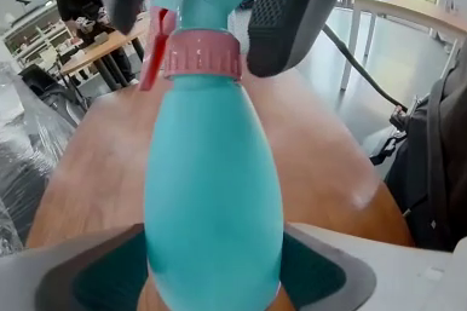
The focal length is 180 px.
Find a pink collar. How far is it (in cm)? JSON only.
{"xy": [207, 56], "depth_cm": 5.8}
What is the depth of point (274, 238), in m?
0.065
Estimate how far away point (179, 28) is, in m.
0.064
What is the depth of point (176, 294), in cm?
6.7
